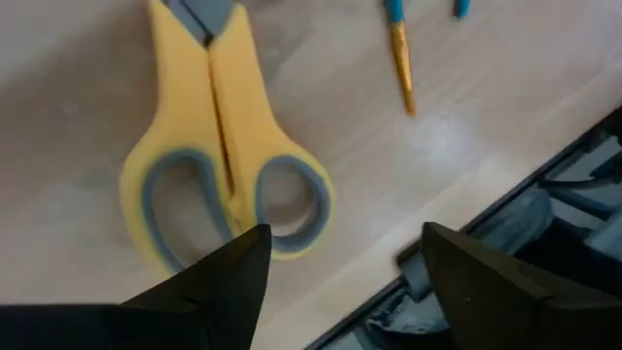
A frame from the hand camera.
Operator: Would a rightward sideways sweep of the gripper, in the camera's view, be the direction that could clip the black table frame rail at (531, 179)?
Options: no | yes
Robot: yes
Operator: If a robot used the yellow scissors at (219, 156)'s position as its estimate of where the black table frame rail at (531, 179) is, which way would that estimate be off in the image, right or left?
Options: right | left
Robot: left
